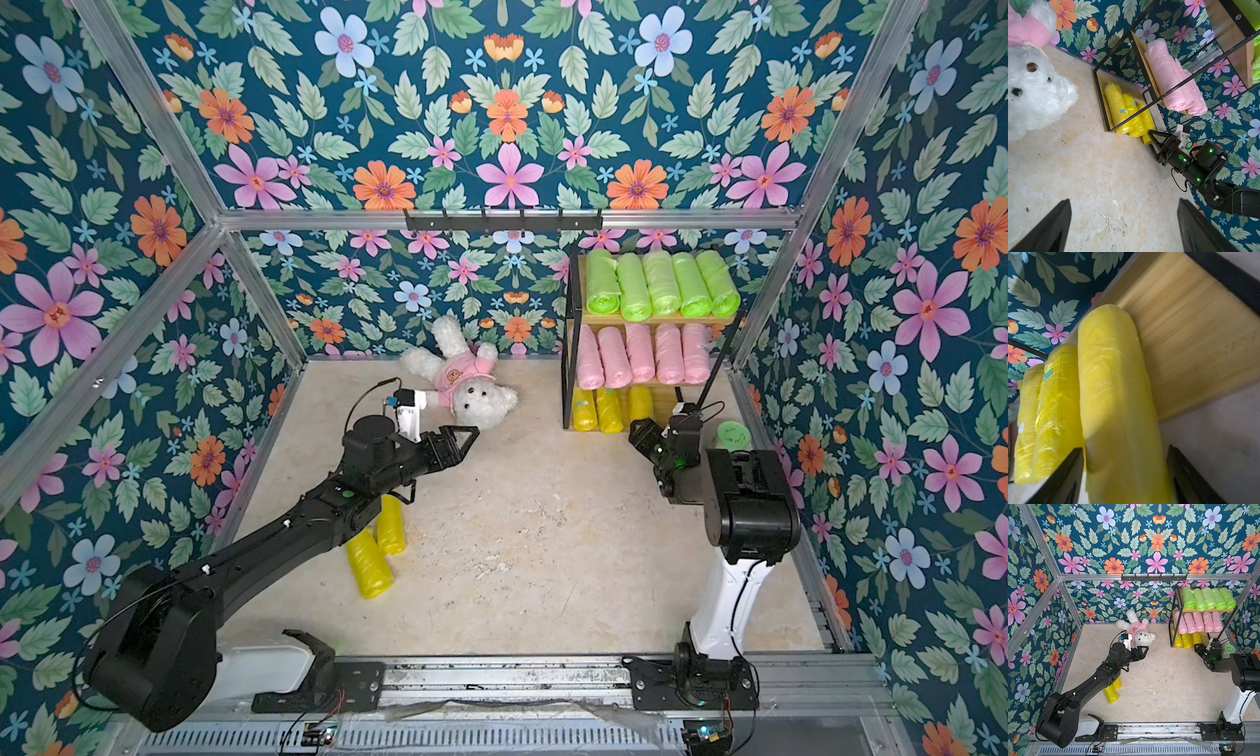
Am I, at my fingertips, closer than 20 mm to the yellow roll @ (1116, 393)? (Y/N) Answer: N.
